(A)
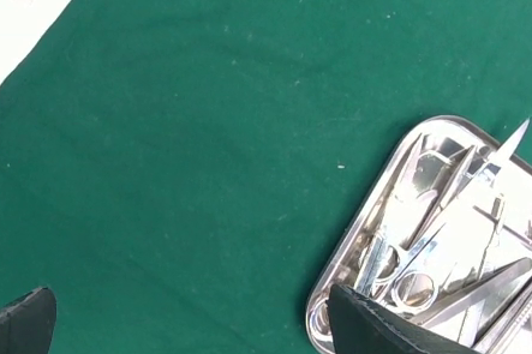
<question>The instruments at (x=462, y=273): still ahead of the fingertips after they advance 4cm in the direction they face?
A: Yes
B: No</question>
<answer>A</answer>
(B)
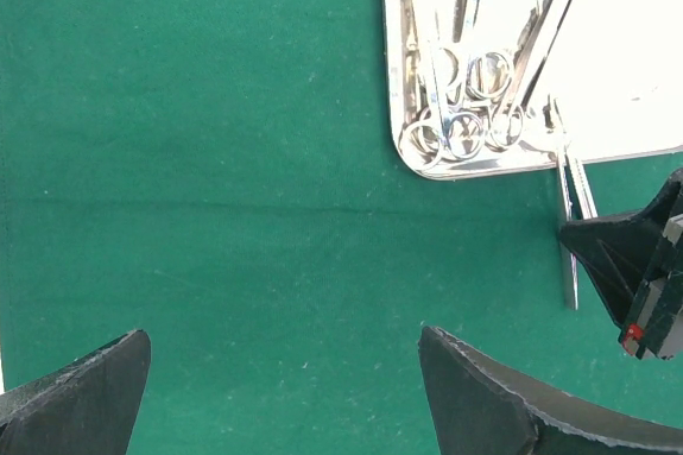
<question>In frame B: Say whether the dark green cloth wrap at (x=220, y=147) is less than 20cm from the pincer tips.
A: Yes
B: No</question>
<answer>A</answer>
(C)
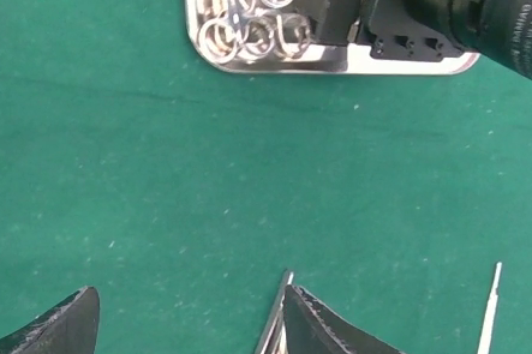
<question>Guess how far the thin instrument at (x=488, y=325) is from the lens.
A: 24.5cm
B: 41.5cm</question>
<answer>B</answer>
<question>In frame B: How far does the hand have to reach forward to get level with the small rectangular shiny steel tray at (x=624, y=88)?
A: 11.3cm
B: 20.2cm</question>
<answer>B</answer>
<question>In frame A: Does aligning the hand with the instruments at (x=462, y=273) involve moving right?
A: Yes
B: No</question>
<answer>A</answer>
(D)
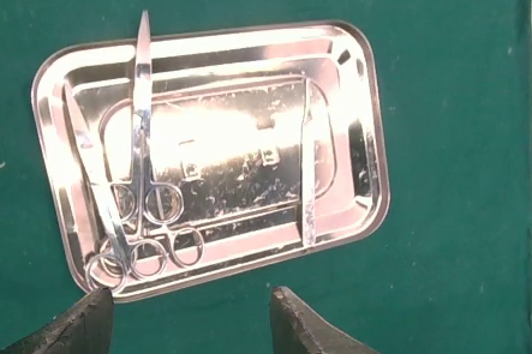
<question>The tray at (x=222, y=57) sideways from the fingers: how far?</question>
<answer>1.3cm to the right</answer>
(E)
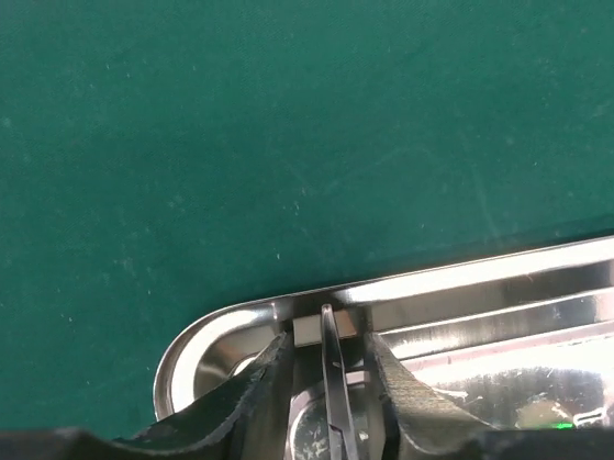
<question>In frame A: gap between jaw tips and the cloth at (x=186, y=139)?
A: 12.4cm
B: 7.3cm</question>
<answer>A</answer>
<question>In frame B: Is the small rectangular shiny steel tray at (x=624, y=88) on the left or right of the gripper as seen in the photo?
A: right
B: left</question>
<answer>A</answer>
